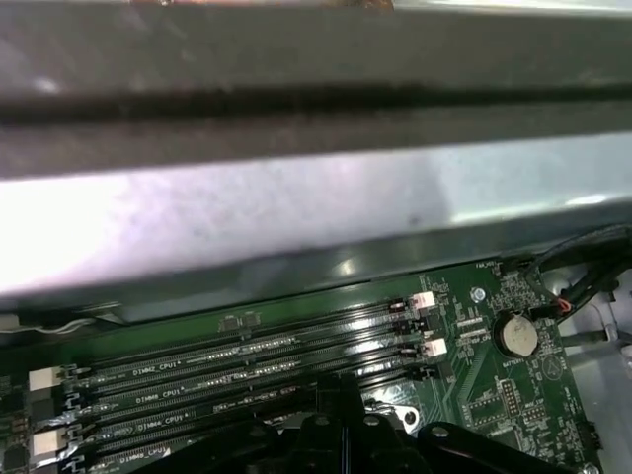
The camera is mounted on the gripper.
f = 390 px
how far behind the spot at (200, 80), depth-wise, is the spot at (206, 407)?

approx. 129 mm

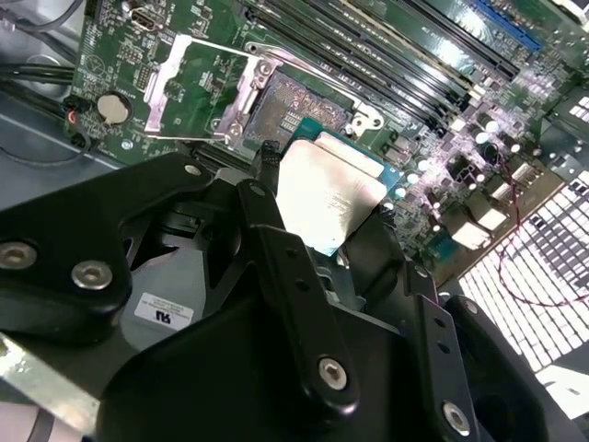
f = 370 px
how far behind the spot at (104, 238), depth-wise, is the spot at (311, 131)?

approx. 67 mm

